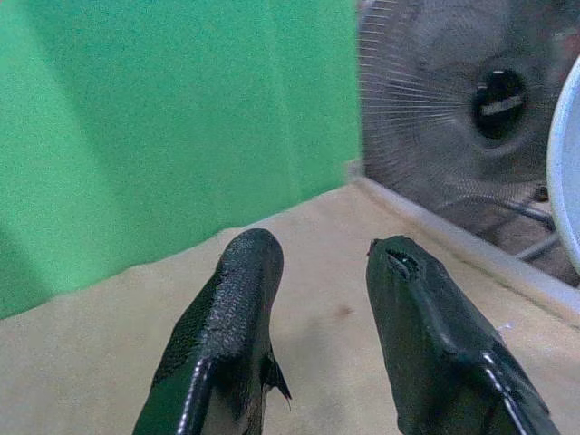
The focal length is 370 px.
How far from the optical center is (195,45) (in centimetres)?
30.6

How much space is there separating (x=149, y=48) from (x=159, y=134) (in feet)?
0.225

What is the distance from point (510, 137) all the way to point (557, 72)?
0.378ft

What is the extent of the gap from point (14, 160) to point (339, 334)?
0.279 metres

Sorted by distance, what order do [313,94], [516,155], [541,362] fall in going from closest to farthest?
1. [541,362]
2. [313,94]
3. [516,155]

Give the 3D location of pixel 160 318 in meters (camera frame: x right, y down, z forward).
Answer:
(-0.105, 0.082, 0.297)

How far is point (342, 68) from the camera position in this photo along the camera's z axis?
367 millimetres

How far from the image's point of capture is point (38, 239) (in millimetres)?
311

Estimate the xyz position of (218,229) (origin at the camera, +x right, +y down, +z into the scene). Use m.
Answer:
(-0.074, 0.013, 0.380)

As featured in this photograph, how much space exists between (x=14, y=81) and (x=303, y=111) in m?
0.236

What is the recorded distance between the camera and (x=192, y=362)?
57 mm

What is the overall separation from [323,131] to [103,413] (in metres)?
0.306

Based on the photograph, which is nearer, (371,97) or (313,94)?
(313,94)

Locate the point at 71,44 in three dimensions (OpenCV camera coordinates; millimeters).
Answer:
(-163, -128, 272)

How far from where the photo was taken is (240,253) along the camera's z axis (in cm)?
7.7

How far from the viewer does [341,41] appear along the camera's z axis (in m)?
0.355

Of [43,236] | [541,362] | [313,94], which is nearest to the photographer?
[541,362]

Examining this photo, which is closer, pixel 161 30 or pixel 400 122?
pixel 161 30

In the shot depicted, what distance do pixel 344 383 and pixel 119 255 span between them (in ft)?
0.785

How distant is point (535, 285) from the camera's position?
0.257 meters

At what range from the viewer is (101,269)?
1.125 ft

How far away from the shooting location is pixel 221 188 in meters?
0.364
